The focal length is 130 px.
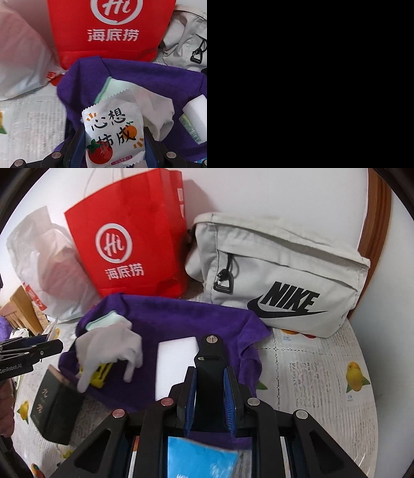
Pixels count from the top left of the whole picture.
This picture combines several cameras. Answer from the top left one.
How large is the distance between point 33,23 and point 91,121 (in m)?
0.269

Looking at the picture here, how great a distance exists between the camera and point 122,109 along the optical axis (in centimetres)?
10.9

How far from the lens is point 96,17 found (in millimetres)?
206

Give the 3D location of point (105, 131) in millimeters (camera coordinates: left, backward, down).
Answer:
(-2, -104, 39)

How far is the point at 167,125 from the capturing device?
18.7cm

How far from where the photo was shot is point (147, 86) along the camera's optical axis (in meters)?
0.279

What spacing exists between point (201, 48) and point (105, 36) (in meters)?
0.227

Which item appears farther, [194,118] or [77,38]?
[77,38]

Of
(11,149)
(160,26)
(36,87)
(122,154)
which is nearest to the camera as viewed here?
(122,154)

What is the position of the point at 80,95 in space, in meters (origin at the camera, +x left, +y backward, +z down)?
(0.043, -0.241, 0.021)

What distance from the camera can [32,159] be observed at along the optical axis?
6.86 inches

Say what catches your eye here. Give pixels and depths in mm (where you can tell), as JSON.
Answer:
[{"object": "purple towel", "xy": [154, 80], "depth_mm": 287}, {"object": "white snack packet", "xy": [113, 140], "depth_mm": 101}, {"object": "white glove", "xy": [156, 112]}, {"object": "white sponge block", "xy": [202, 121], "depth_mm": 172}, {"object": "grey Nike bag", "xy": [205, 48], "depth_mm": 237}, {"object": "red paper bag", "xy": [113, 7], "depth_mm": 193}]

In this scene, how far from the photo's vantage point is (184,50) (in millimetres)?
267

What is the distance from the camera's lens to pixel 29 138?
0.197 metres

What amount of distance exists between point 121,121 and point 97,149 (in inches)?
1.25

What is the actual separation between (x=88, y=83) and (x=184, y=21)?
254mm

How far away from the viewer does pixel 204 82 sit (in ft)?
0.889

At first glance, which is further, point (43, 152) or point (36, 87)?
point (36, 87)
